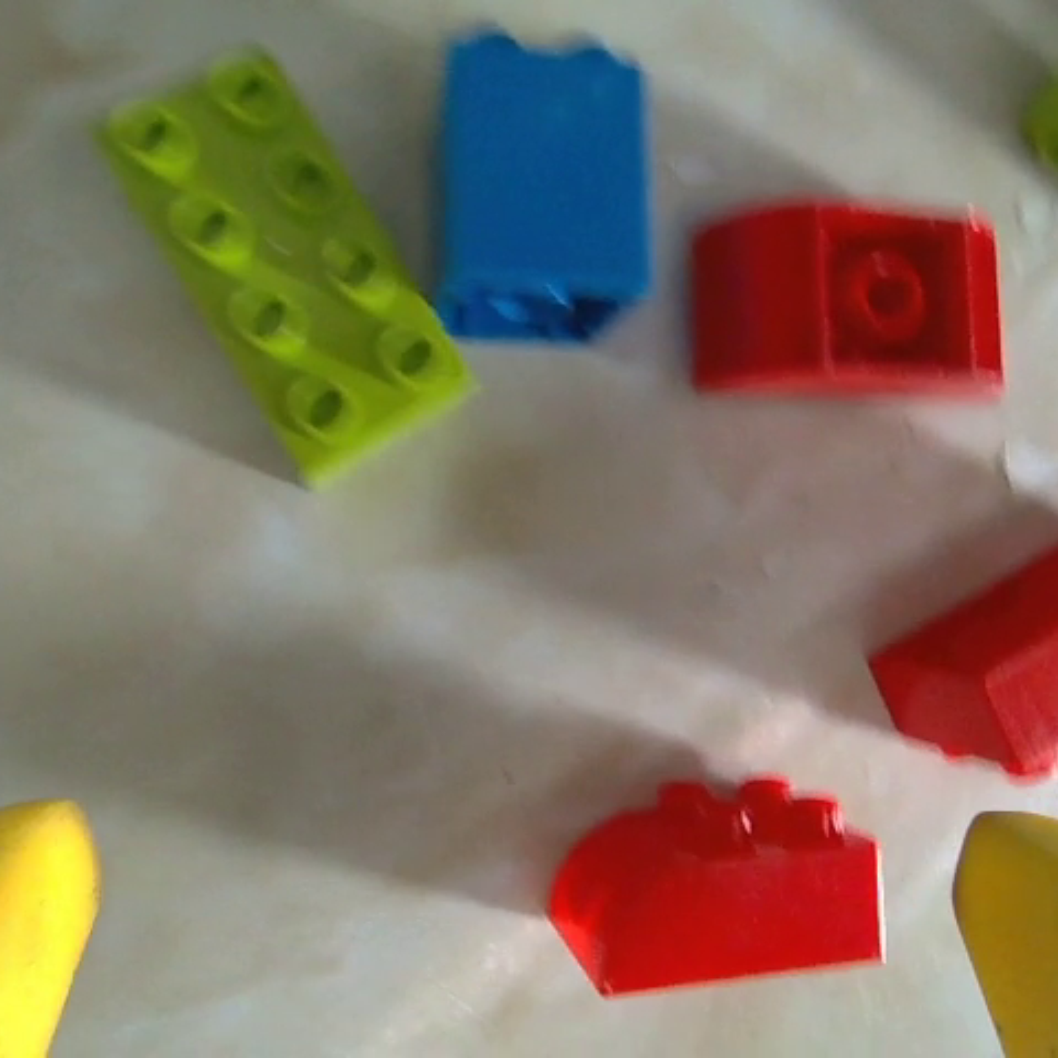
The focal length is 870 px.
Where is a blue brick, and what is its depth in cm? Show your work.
Pixel: (545, 177)
Endpoints: (541, 340), (550, 51)
Span in pixels = √((550 - 541)² + (340 - 51)²) = 289 px
True span ≈ 4.7 cm
Depth = focal length × true span / span in pixels = 870 × 4.7 / 289 = 14.1 cm
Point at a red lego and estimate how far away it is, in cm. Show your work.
Pixel: (702, 887)
Endpoints: (552, 901), (878, 858)
Span in pixels = √((878 - 552)² + (901 - 858)²) = 329 px
True span ≈ 5.5 cm
Depth = focal length × true span / span in pixels = 870 × 5.5 / 329 = 14.5 cm
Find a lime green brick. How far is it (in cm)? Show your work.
Pixel: (232, 175)
Endpoints: (177, 88), (396, 435)
Span in pixels = √((396 - 177)² + (435 - 88)²) = 410 px
True span ≈ 6.3 cm
Depth = focal length × true span / span in pixels = 870 × 6.3 / 410 = 13.4 cm
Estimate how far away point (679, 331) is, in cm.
17.0
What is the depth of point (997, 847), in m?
0.087
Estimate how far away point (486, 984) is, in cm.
15.4
